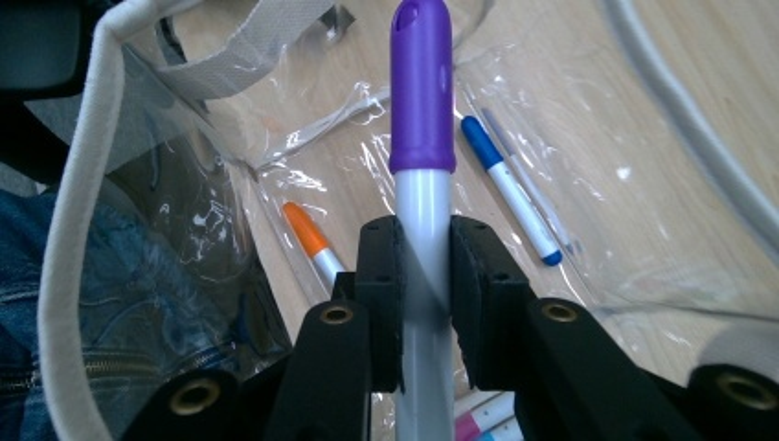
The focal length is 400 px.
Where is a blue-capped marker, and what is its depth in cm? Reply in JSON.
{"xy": [476, 136], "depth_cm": 31.7}
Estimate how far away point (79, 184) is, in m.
0.115
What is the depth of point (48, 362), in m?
0.112
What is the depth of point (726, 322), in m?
0.306
